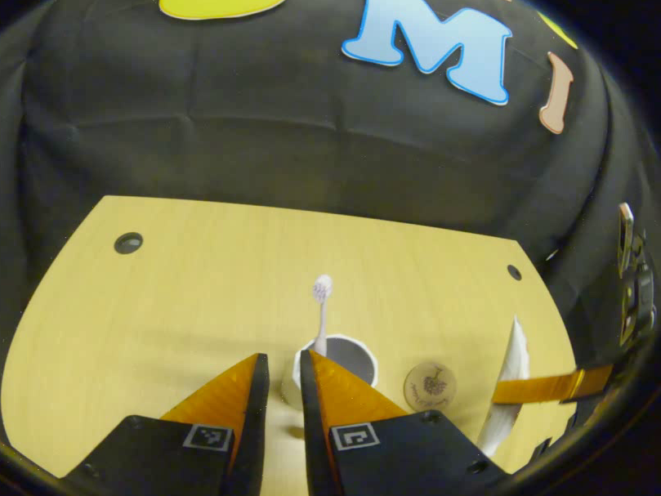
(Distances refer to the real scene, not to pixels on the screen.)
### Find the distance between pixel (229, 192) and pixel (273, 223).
150 mm.

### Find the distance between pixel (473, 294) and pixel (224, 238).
534 mm.

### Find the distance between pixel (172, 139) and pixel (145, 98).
131 mm.

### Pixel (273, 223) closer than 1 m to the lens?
Yes.

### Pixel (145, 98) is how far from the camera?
360 mm.

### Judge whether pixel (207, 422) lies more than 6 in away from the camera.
No.

